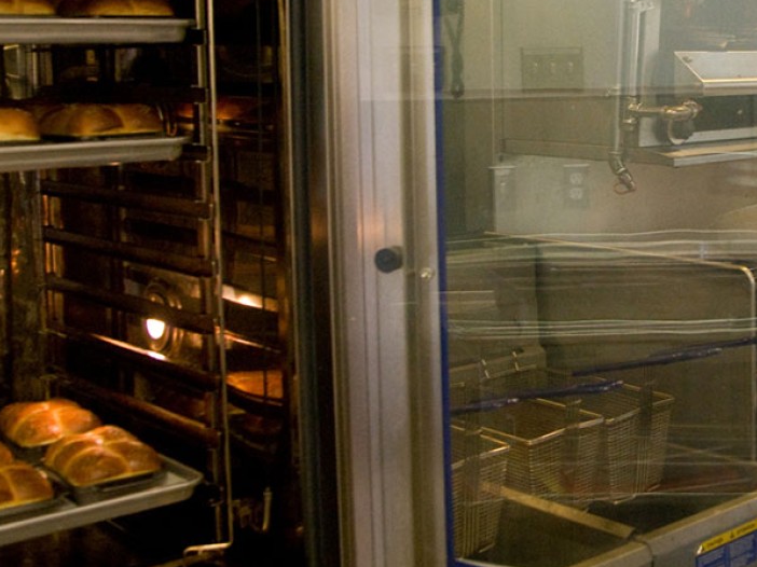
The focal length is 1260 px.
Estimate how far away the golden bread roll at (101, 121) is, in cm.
208.0
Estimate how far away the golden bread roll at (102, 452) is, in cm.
207.2
